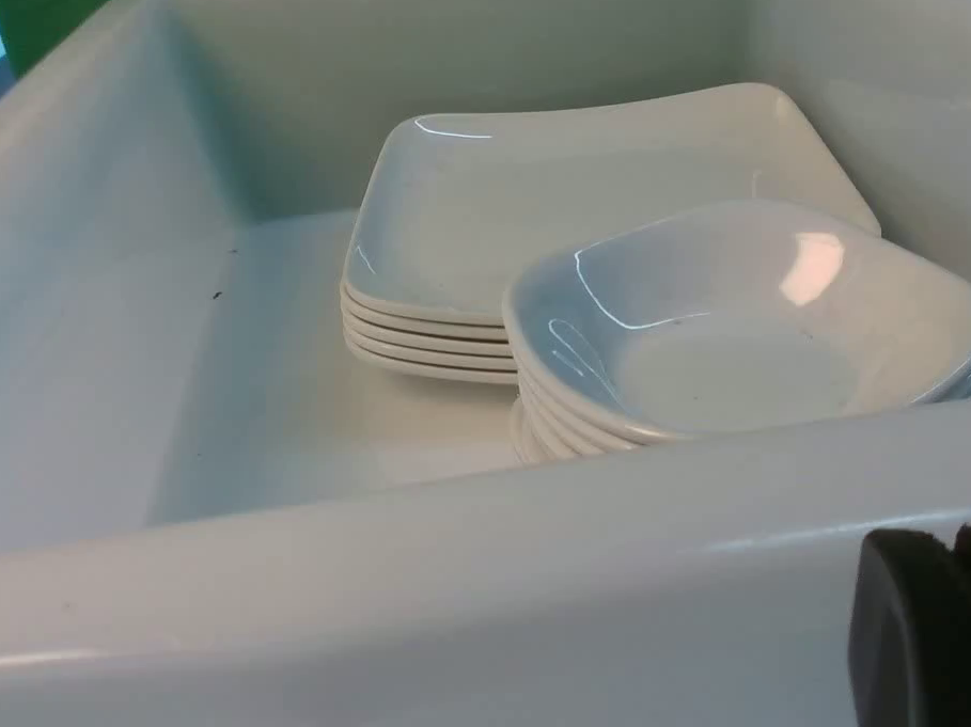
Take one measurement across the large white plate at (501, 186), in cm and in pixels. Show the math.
True size ~ 22.7 cm
Opposite edges: (355, 230), (849, 180)
Size in the image = sqrt((849 - 355)**2 + (230 - 180)**2) = 497 px
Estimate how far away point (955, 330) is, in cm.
26.0
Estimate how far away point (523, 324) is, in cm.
27.6
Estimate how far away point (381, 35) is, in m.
0.566
